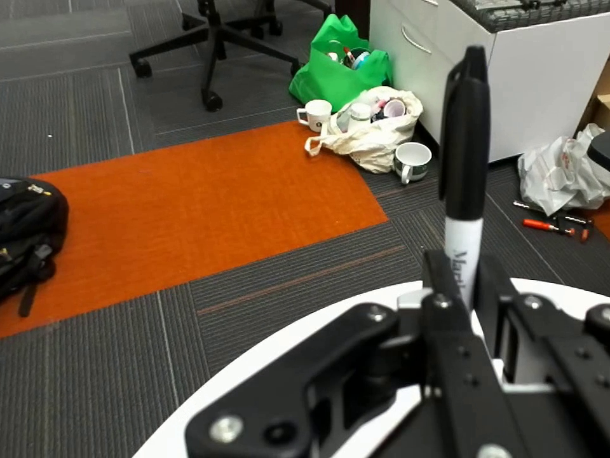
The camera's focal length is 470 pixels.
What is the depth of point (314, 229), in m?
1.371
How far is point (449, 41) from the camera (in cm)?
132.3
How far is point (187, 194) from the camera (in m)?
1.425
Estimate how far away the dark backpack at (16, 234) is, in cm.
123.0
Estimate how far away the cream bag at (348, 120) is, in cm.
160.4
